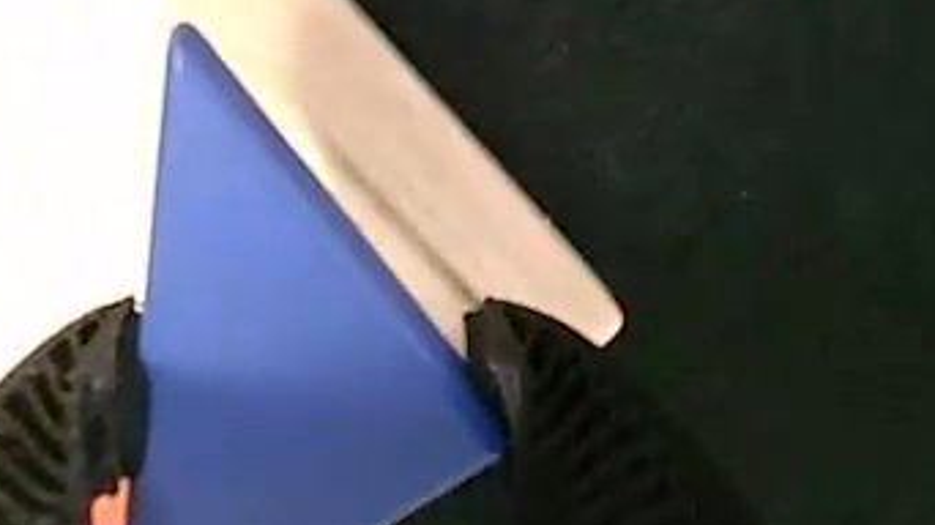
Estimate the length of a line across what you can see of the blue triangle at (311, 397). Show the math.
True size ≈ 3.5 cm
Endpoints: (143, 378), (491, 419)
Size in the image = sqrt((491 - 143)^2 + (419 - 378)^2) = 350 px
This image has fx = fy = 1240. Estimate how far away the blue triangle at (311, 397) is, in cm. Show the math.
Depth = focal length * true size / size in the image = 1240 * 3.5 / 350 = 12.4 cm
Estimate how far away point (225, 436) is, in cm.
12.7
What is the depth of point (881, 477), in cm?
16.0
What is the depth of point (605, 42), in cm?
13.9
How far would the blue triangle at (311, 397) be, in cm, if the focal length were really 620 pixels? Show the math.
Depth = focal length * true size / size in the image = 620 * 3.5 / 350 = 6.2 cm
